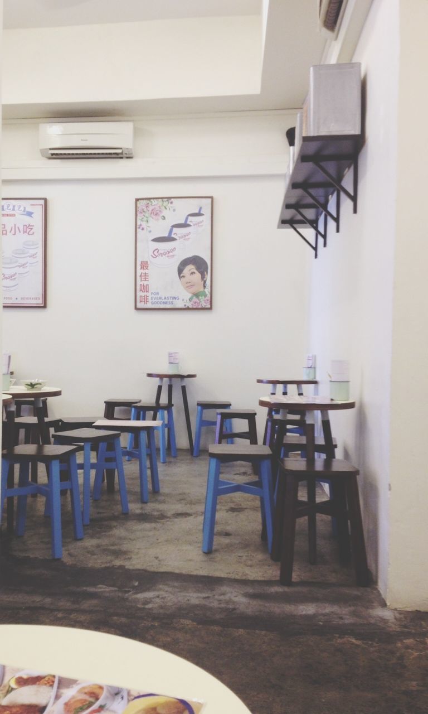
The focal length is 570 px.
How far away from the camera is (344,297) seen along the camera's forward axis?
361 cm

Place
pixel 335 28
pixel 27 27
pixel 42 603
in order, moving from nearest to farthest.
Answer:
pixel 42 603 < pixel 335 28 < pixel 27 27

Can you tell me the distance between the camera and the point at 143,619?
6.95ft

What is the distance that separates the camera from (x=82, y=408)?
6195 mm

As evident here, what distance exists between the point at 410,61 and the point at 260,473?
6.41 feet

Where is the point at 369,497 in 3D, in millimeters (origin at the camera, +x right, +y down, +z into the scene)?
(733, 664, 2676)

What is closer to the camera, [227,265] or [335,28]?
[335,28]

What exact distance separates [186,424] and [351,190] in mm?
3168

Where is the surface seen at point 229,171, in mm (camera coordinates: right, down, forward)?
(161, -1948, 5957)

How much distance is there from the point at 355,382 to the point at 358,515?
0.85 meters

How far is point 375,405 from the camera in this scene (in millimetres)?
2609

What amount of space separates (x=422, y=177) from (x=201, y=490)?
2.77 meters

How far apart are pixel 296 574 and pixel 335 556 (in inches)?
13.1

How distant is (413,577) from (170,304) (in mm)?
4273

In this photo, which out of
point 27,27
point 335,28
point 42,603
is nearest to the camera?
point 42,603

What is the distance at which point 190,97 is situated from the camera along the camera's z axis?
5.62m

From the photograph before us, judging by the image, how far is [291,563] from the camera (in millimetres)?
2461

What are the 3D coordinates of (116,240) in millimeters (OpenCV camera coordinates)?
(-1058, -1270, 6164)

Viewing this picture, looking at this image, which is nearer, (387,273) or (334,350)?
(387,273)

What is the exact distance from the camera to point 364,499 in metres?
2.78

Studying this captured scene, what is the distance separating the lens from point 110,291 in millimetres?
6180

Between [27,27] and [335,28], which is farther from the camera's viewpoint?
[27,27]

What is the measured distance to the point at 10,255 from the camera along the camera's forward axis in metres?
6.26
